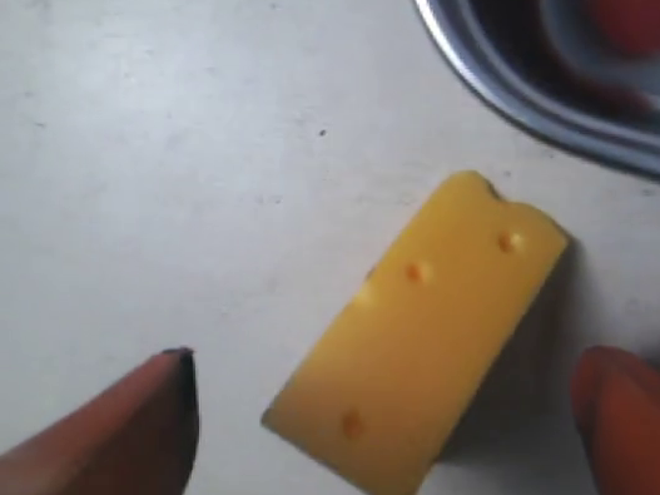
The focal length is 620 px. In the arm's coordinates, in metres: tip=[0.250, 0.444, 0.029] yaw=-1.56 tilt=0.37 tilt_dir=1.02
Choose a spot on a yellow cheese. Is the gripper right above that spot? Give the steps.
Yellow cheese: pixel (376, 399)
Where the gripper would land: (394, 393)
Gap right in the image ≈ -0.003 m
Gap up in the image ≈ -0.001 m
Image right, in the arm's axes = (cos(yaw), sin(yaw)) = (cos(-1.56), sin(-1.56)) = (0.011, -1.000)
Image up, in the arm's axes = (-sin(yaw), cos(yaw)) = (1.000, 0.011)
Move = gap right * image right + gap up * image up = -0.003 * (0.011, -1.000) + (-0.001) * (1.000, 0.011) = (-0.001, 0.003) m
New position = tip + move = (0.250, 0.444) + (-0.001, 0.003) = (0.249, 0.447) m
Length of the move = sqrt((-0.001)^2 + 0.003^2) = 0.003 m
Lined up (within 0.02 m)? 0.003 < 0.02, so yes
